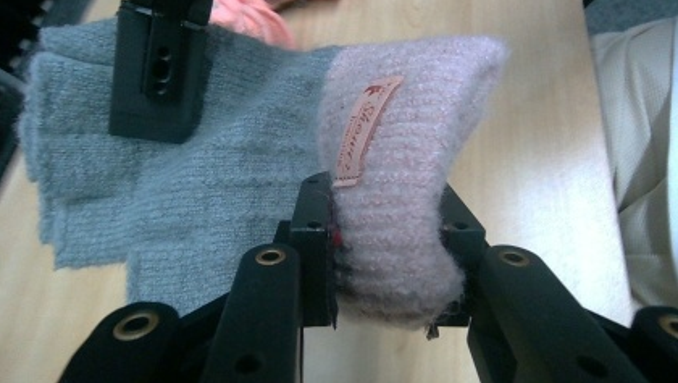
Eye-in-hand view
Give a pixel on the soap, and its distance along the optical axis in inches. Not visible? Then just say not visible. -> not visible
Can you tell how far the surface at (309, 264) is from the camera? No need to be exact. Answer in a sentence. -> The image puts the surface at (309, 264) at a depth of 3 inches.
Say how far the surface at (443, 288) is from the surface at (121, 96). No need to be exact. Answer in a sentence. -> The estimated distance from the surface at (121, 96) to the surface at (443, 288) is 4 inches.
